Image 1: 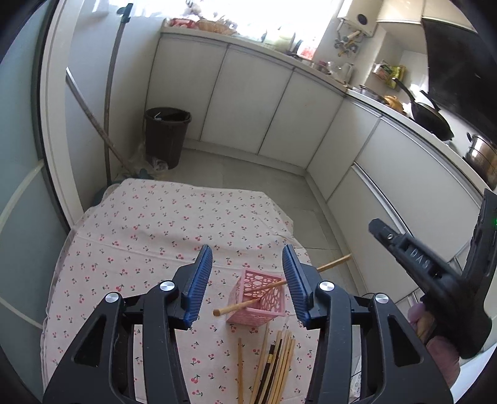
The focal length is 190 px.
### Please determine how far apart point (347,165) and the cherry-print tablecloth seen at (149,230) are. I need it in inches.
40.6 inches

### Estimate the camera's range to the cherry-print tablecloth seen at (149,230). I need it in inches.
15.7 inches

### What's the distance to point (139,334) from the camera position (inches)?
9.2 inches

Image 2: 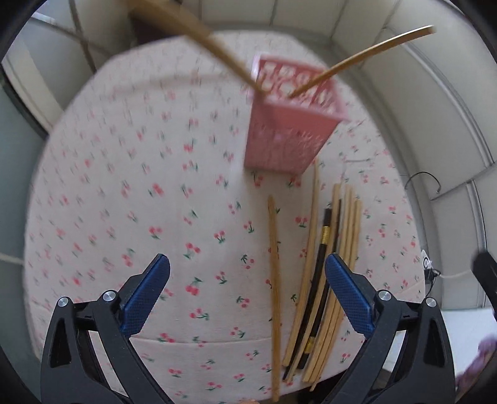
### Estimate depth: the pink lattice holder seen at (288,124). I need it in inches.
5.4 inches

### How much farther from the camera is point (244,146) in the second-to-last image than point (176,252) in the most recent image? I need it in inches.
42.5 inches

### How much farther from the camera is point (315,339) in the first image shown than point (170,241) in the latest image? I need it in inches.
5.9 inches

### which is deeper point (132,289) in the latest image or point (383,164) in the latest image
point (383,164) in the latest image

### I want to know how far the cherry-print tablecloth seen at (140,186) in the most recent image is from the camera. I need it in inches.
7.4 inches

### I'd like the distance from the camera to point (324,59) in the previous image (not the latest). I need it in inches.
49.1 inches

